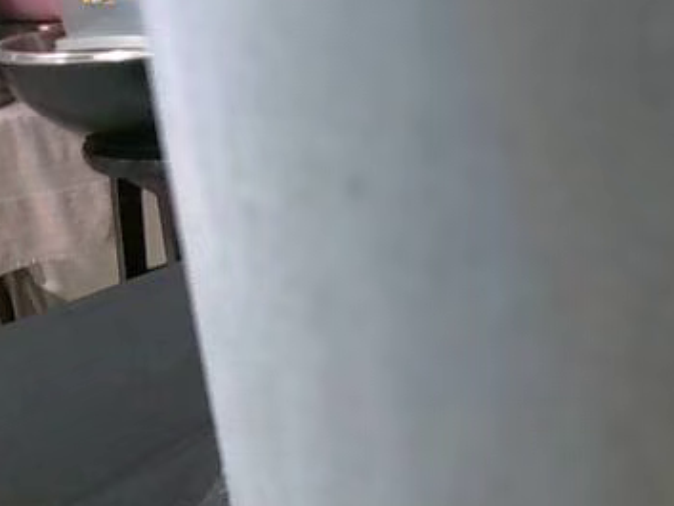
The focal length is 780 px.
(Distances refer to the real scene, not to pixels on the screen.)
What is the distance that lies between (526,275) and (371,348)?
10mm

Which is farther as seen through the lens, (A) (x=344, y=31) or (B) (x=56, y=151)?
(B) (x=56, y=151)

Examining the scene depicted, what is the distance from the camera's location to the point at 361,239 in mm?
44

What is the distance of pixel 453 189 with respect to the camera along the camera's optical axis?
0.135 ft

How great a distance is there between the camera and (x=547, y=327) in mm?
43

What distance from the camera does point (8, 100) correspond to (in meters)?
0.84

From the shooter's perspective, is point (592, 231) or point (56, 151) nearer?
point (592, 231)

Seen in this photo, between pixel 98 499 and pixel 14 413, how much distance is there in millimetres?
77

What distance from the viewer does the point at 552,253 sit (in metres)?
0.04

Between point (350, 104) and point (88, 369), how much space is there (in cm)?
38.2

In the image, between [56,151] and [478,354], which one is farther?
[56,151]

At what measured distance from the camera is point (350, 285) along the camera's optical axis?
45 mm

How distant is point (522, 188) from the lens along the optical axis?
4.0 centimetres

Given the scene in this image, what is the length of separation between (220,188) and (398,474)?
0.02 meters

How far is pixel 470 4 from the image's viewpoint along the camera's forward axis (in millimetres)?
38

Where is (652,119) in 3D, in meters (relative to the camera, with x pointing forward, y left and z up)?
(0.038, -0.016, 0.007)

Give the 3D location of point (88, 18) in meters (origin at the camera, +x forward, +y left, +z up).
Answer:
(0.679, 0.204, 0.194)

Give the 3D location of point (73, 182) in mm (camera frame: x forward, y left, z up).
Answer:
(856, 276, 73)

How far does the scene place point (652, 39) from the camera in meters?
0.04
